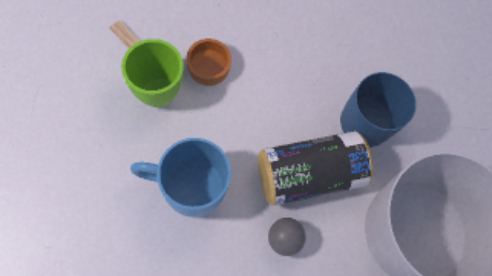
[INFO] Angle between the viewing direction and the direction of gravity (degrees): 18
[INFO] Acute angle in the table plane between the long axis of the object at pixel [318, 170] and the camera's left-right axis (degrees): 13
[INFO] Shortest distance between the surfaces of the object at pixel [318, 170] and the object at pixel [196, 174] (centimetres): 4
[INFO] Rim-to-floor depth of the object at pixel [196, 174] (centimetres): 7
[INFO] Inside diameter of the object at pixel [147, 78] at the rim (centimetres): 6
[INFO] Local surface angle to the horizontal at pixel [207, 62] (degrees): 0
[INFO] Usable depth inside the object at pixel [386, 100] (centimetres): 7
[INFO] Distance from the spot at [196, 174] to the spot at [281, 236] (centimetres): 13
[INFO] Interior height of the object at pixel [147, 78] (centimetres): 7
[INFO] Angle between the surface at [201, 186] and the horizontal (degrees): 0
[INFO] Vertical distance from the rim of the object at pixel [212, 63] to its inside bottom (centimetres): 2
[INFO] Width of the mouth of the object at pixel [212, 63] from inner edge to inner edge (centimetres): 5
